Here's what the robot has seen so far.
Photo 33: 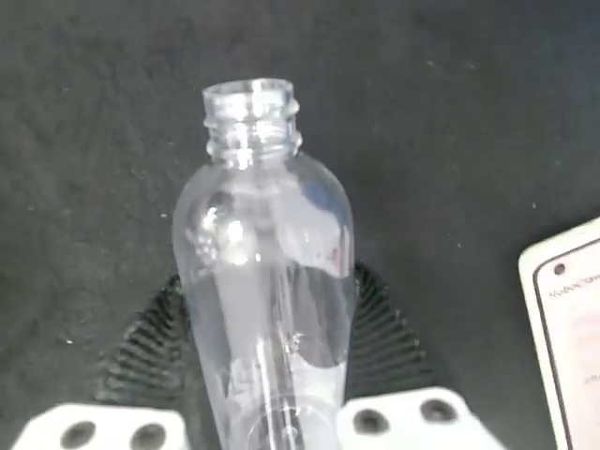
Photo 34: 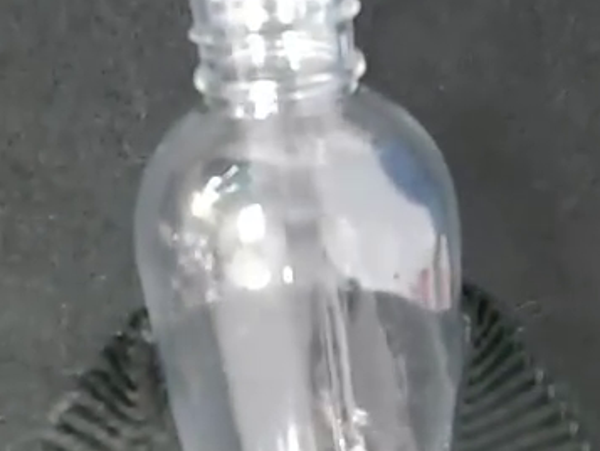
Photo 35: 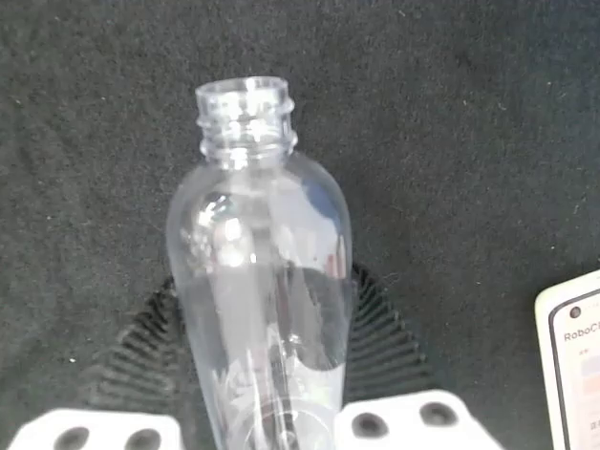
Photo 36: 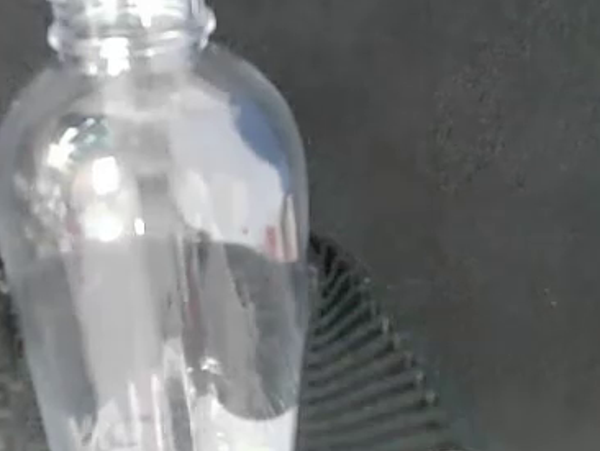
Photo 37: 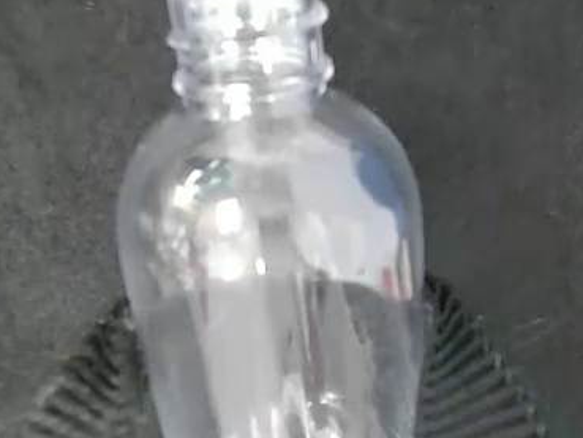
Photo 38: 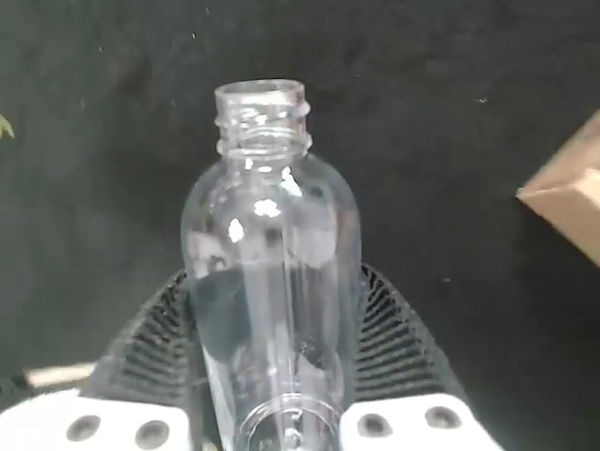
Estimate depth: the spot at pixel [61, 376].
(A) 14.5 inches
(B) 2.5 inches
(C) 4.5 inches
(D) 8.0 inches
D
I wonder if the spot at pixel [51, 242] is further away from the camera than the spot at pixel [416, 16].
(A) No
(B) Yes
B
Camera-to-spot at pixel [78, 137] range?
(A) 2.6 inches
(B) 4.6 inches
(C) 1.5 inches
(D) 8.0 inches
D
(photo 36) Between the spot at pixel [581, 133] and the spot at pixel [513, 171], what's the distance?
0.7 inches
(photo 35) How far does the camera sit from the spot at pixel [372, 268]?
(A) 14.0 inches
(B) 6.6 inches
B
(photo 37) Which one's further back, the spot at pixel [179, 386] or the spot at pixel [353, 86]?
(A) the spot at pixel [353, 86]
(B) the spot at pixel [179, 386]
A
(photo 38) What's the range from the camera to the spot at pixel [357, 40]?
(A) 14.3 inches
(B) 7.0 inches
B
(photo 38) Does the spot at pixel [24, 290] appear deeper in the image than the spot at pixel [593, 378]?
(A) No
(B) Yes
B
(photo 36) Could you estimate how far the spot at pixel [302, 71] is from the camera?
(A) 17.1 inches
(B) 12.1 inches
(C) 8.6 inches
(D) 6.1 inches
D
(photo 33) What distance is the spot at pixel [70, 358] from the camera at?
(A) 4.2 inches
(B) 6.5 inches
B
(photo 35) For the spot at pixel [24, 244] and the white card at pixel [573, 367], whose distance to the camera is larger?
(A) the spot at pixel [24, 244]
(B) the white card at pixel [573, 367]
B
